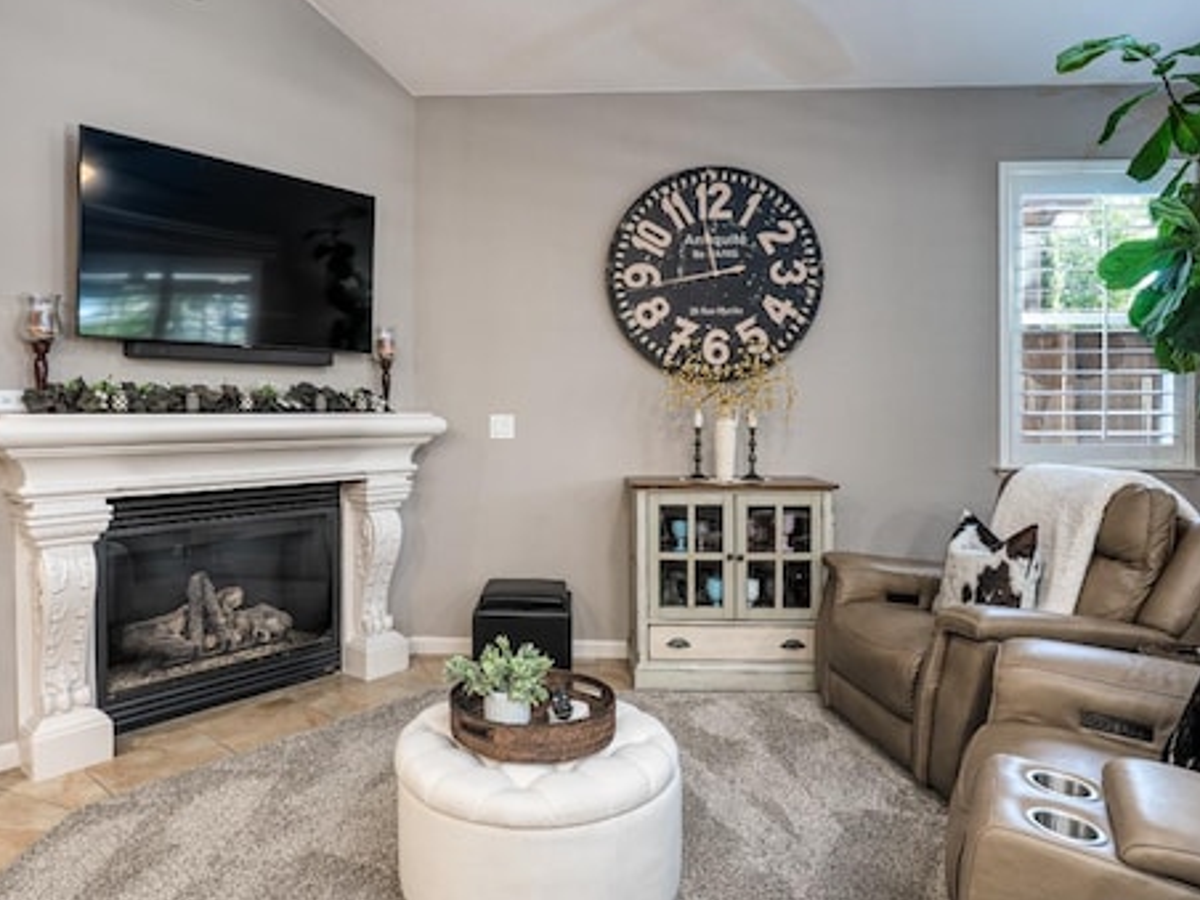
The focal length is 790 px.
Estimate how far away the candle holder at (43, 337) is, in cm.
267.8
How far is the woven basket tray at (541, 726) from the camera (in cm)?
187.5
